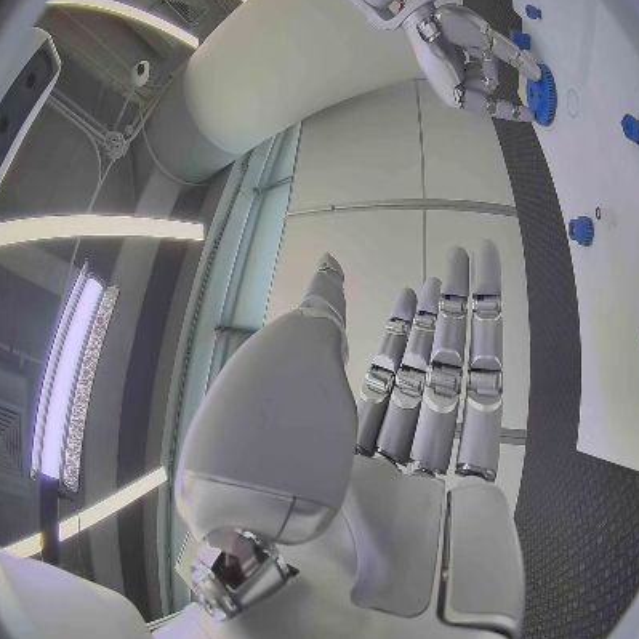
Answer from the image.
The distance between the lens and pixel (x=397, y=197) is 111.3 centimeters.
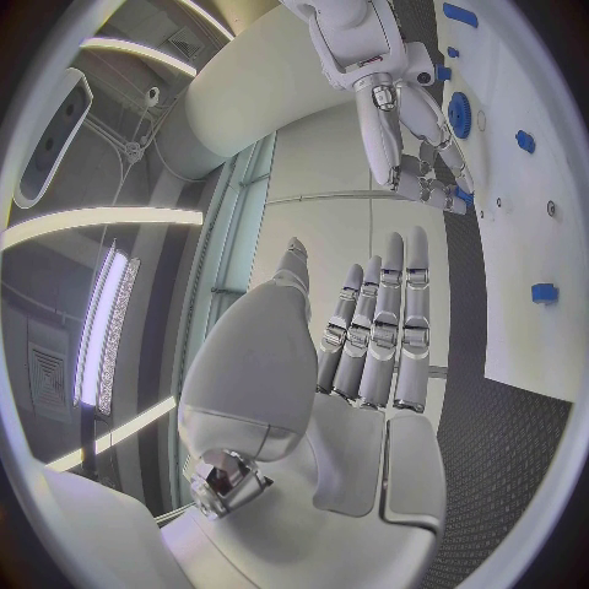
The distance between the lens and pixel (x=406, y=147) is 92.9 centimeters.
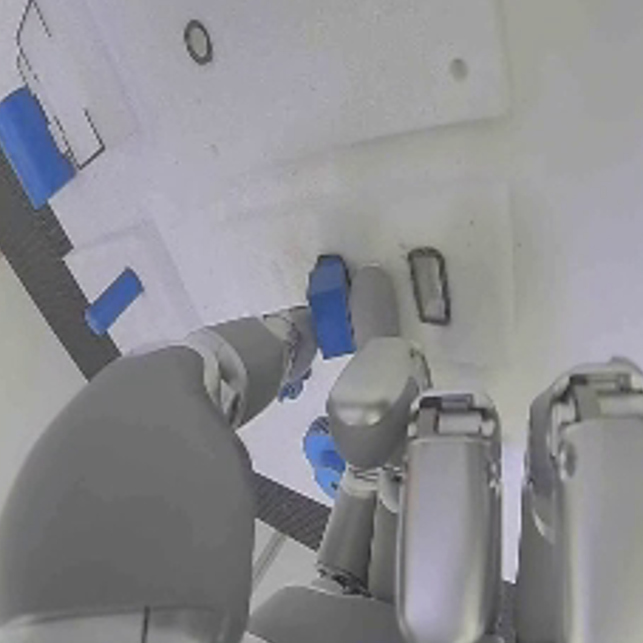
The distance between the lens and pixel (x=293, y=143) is 11.4 centimeters.
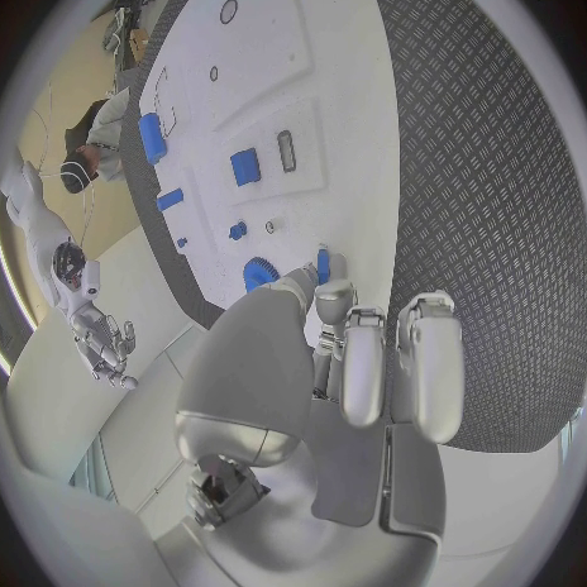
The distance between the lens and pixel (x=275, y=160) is 11.6 centimeters.
